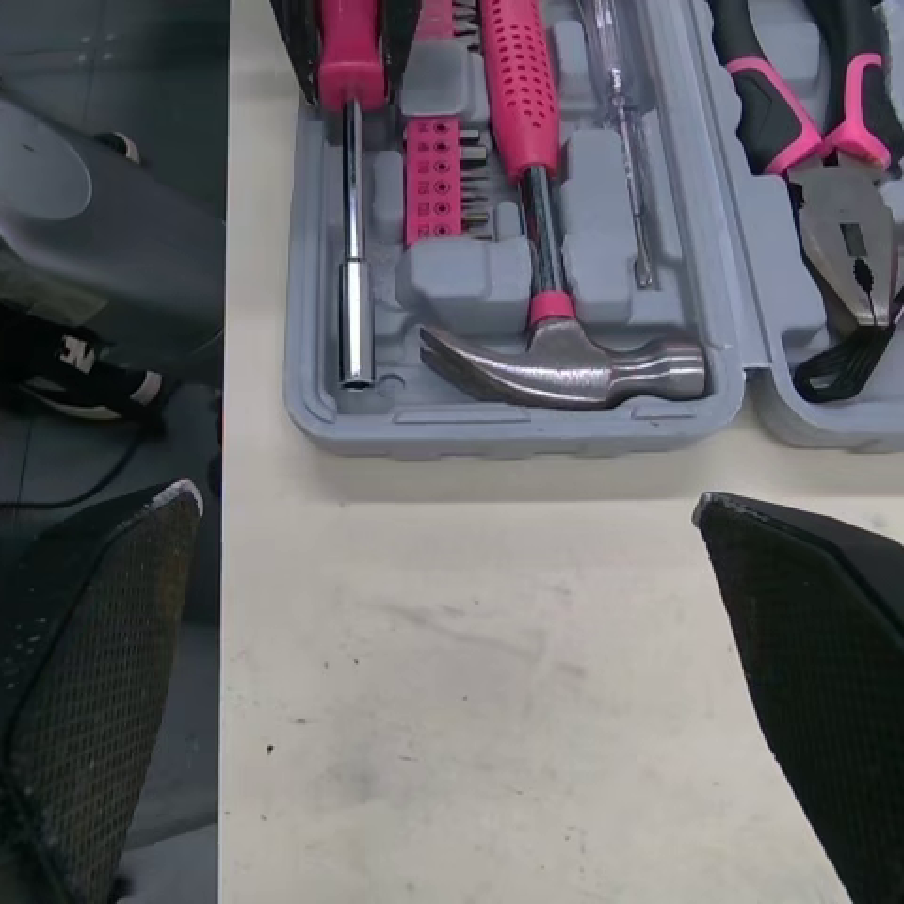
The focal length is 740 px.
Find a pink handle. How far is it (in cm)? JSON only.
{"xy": [522, 95], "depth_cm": 22.4}
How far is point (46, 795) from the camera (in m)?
0.060
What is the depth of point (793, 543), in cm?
7.8
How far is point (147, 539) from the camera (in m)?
0.083
